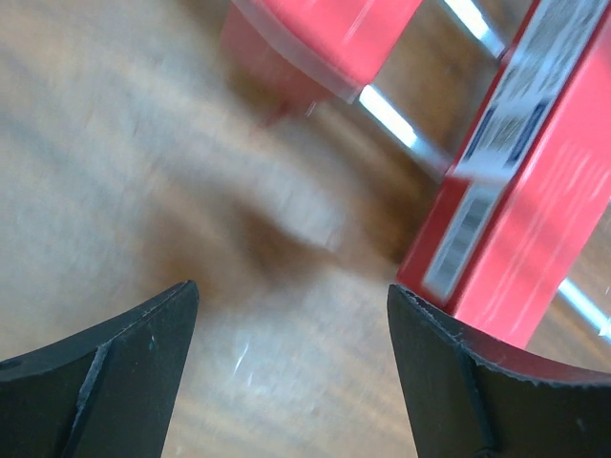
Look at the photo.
Operator: The surface at (265, 296) vs the surface at (323, 48), which is nearer the lens?
Robot: surface at (323, 48)
Operator: Is the surface at (397, 212) at less than 10 cm from the camera? True or false?
Robot: False
Operator: How far does the camera sit from the surface at (110, 262), in centimeters? Digits only.
Robot: 15.4
Operator: Depth to the surface at (448, 54), please. Report lengths in centimeters. Digits only.
Robot: 18.5
Operator: Quick check: how far is the surface at (323, 48) from the surface at (397, 212), in centimeters? Digits only.
Robot: 11.2
Operator: I need to know which of the surface at (80, 421) and the surface at (449, 61) is farther from the camera.
Robot: surface at (449, 61)
Operator: Judging from the image, how far is the surface at (110, 262) from the surface at (449, 61), in centimeters? Digits only.
Robot: 18.5
